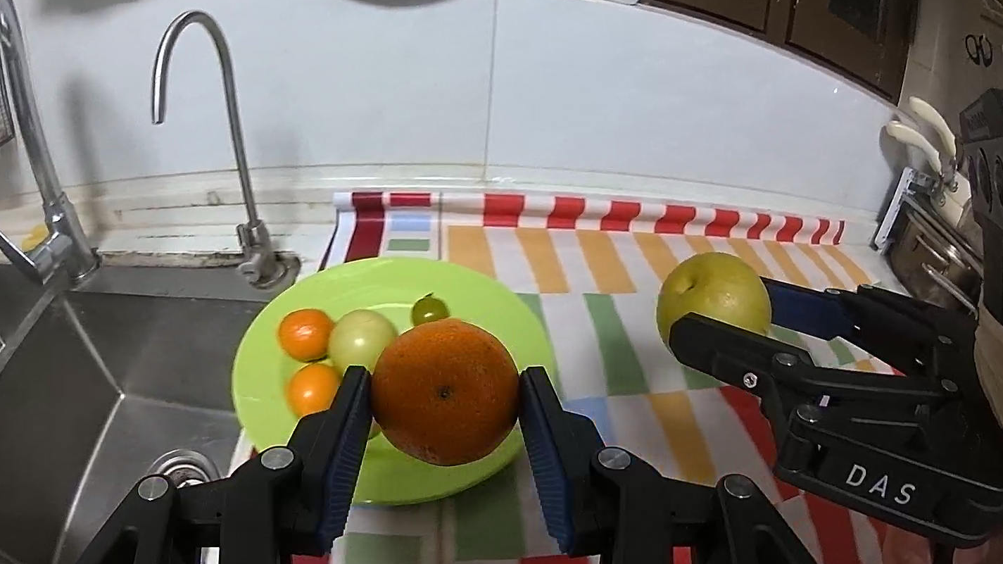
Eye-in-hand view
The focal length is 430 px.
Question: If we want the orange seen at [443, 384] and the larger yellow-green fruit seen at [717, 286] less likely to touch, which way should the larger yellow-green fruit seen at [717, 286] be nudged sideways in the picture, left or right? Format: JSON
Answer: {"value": "right"}

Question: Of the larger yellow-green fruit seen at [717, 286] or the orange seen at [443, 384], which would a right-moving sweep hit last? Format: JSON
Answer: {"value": "the larger yellow-green fruit"}

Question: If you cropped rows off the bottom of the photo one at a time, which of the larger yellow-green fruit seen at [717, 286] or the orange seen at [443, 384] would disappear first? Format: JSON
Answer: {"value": "the orange"}

